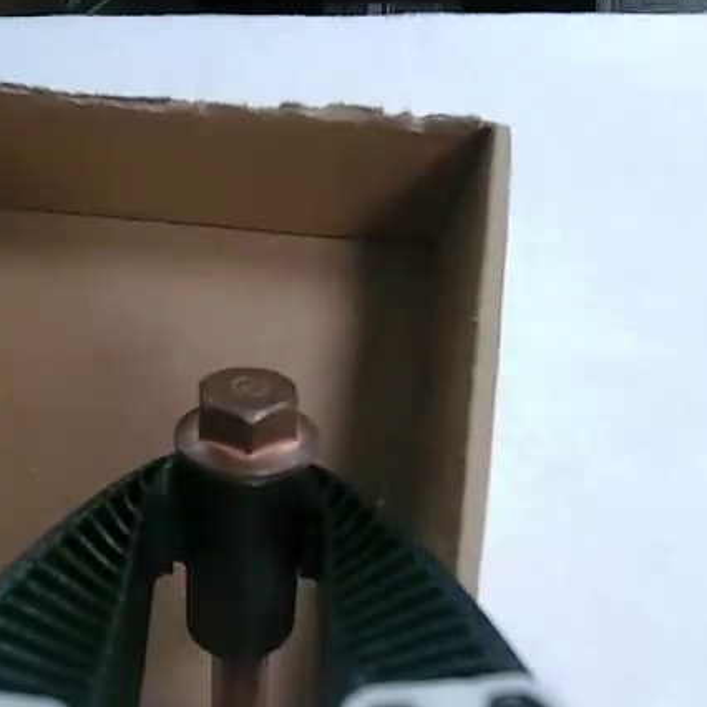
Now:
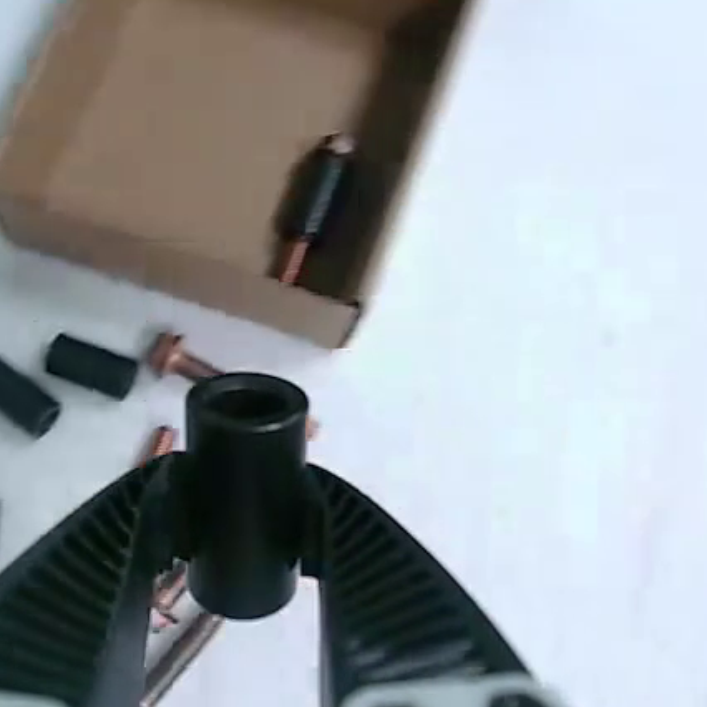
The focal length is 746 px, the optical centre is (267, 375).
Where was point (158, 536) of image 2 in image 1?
on the gripper
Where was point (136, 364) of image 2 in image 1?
out of view
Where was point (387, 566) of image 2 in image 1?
on the gripper
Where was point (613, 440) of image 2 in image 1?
out of view
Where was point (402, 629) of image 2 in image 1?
on the gripper
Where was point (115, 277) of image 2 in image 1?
out of view
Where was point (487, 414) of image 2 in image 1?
out of view
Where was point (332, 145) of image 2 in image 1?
hidden
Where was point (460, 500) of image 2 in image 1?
out of view
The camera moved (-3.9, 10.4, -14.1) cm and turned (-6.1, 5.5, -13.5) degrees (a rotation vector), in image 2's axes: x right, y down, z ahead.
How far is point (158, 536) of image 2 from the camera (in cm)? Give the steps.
Same point in image 1: it moves with the camera, so can't triangulate
Depth ≈ 12.1 cm
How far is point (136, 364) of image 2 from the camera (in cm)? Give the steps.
Same point in image 1: out of view, so can't triangulate
Depth ≈ 29.6 cm
